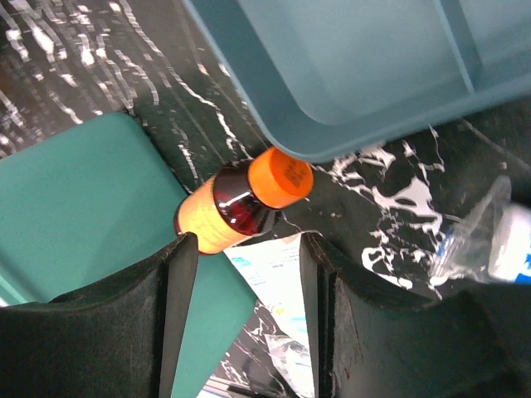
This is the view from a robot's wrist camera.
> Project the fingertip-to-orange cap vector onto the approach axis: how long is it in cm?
Approx. 2.2 cm.
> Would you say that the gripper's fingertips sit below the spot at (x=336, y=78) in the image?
Yes.
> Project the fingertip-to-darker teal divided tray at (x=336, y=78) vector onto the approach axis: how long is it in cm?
Approx. 4.8 cm.
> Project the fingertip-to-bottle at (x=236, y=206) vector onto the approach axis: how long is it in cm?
Approx. 2.3 cm.
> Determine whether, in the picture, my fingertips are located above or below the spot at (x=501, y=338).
Above.
